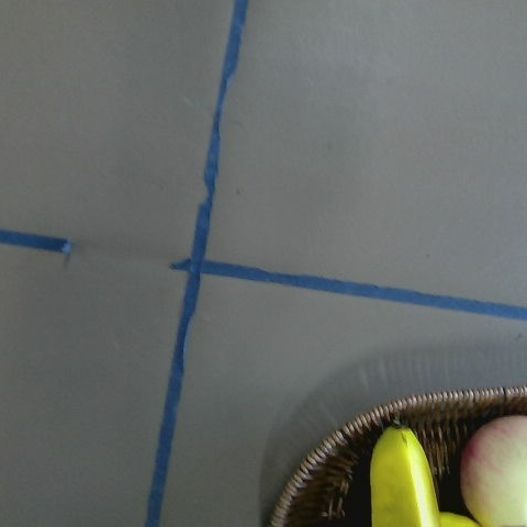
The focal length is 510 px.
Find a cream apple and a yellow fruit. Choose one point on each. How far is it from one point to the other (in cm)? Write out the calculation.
Cream apple: at (526, 477), depth ≈ 29.9 cm
Yellow fruit: at (404, 502), depth ≈ 29.9 cm
Gap across the image ≈ 7.3 cm
Depth gap = 29.9 − 29.9 = 0.0 cm
Straight-line distance = √(gap across the image² + depth gap²) = √(7.3² + 0.0²) = 7.3 cm
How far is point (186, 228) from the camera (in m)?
0.363
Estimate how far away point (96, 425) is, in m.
0.359
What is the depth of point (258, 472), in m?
0.364
